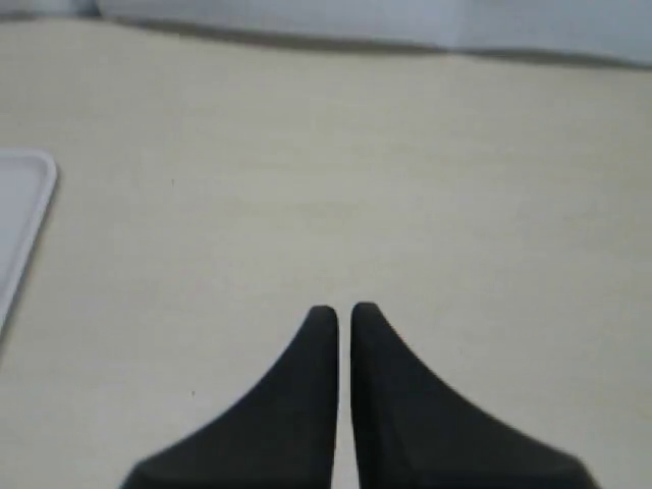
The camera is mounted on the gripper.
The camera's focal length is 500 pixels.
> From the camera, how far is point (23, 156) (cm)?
49.6 cm
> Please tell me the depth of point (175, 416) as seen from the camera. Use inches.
14.4 in
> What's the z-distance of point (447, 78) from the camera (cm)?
57.2 cm
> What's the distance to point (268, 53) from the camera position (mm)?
592 mm
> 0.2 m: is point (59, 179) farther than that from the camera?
yes
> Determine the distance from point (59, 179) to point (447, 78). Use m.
0.421 m
